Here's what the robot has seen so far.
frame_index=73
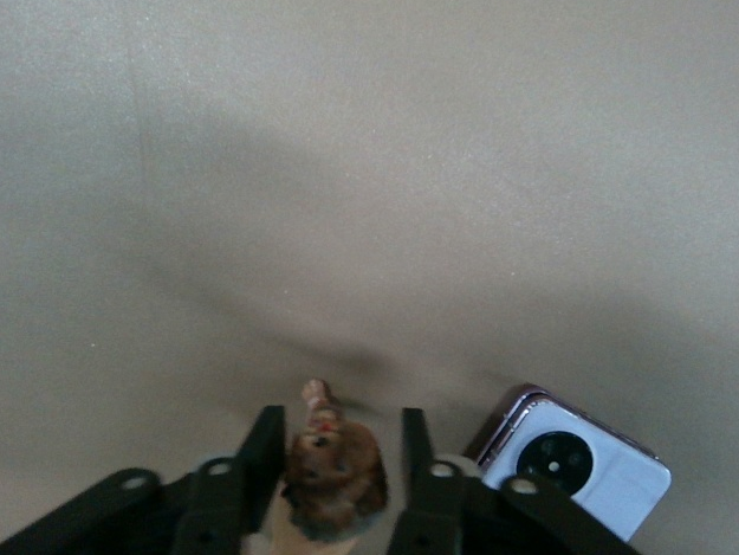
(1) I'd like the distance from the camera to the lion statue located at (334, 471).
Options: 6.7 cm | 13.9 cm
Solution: 13.9 cm
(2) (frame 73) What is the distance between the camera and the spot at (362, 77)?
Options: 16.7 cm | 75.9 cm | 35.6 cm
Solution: 16.7 cm
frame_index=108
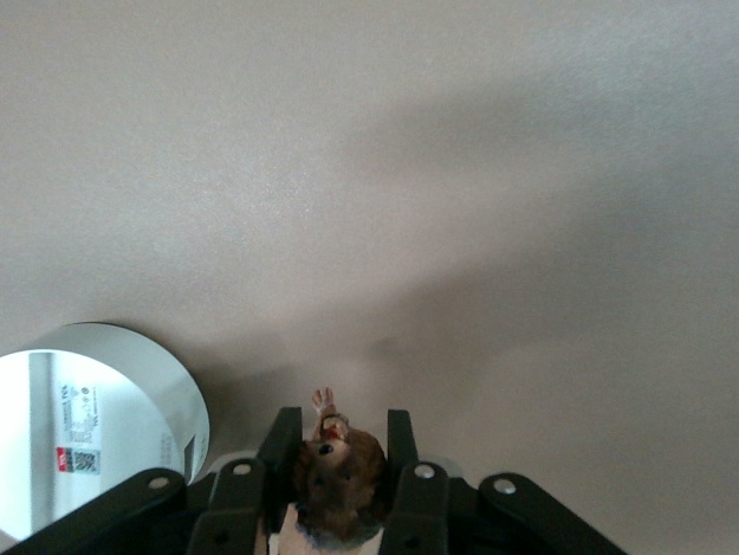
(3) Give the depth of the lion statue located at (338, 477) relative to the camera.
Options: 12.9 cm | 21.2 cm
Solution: 12.9 cm
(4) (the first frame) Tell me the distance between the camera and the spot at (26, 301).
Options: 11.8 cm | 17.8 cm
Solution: 17.8 cm
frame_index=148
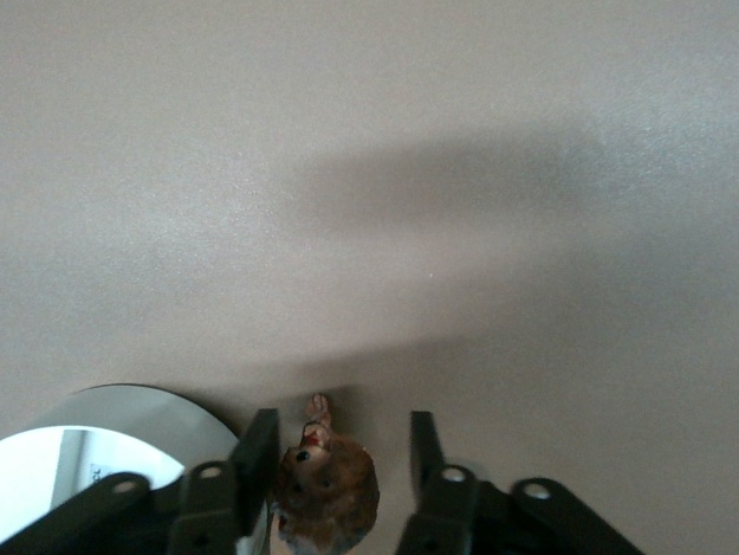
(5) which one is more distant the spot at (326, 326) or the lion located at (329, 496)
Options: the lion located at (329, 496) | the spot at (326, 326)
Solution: the spot at (326, 326)
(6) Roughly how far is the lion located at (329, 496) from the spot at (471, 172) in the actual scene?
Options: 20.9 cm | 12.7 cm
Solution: 12.7 cm
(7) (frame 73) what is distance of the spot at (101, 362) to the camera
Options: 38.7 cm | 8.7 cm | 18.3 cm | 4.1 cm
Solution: 18.3 cm
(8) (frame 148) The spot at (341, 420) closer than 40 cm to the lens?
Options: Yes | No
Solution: Yes
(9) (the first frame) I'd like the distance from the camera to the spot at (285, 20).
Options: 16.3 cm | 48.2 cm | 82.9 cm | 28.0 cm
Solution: 16.3 cm
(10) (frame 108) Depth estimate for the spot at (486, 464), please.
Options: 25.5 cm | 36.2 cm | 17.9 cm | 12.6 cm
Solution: 25.5 cm
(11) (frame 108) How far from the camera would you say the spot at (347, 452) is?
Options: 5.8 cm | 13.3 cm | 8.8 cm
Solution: 13.3 cm
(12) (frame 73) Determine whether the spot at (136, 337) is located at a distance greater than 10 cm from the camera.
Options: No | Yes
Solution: Yes
